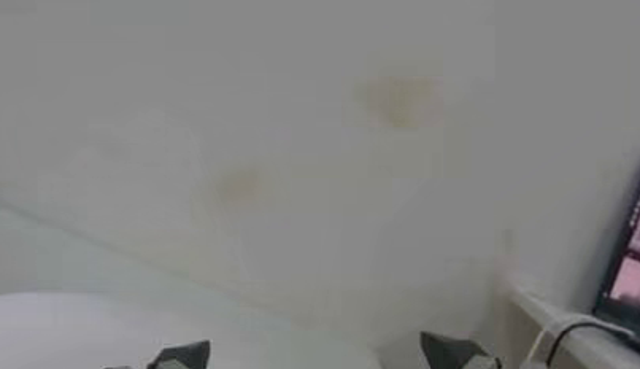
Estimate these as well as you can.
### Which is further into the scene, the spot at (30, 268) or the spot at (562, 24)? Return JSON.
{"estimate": "spot at (562, 24)"}

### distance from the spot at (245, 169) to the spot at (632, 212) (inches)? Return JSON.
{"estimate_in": 20.1}

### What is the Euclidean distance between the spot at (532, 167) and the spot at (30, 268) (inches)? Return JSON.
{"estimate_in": 24.5}

